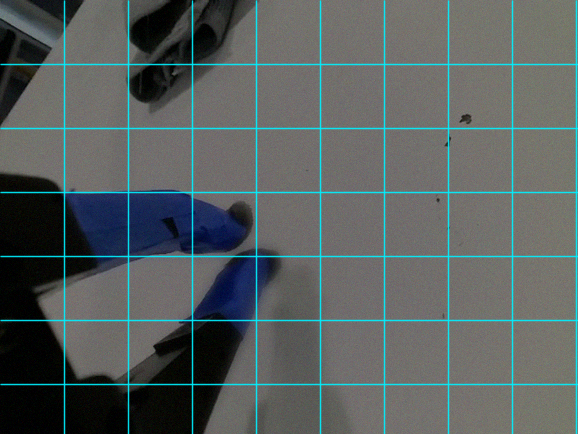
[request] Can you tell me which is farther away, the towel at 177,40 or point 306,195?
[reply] The towel at 177,40
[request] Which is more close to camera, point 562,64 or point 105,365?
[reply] Point 562,64
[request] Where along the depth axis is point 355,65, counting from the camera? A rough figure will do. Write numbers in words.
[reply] Seven inches
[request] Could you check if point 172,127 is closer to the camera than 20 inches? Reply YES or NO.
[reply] YES
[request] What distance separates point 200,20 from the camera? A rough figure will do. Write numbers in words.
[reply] Ten inches
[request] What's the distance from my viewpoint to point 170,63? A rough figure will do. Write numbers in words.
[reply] Eleven inches
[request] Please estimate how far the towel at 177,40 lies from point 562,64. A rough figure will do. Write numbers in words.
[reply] Nine inches
